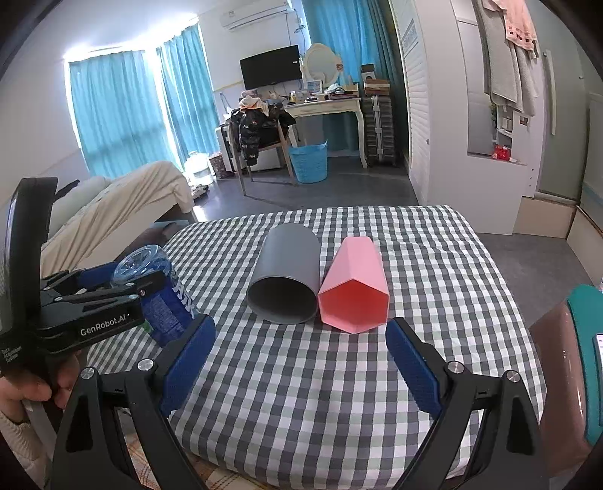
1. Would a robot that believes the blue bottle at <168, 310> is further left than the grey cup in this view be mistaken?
No
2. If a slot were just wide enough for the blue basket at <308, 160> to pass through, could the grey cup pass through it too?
Yes
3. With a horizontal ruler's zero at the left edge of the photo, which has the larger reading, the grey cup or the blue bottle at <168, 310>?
The grey cup
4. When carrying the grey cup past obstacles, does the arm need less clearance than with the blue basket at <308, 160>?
Yes
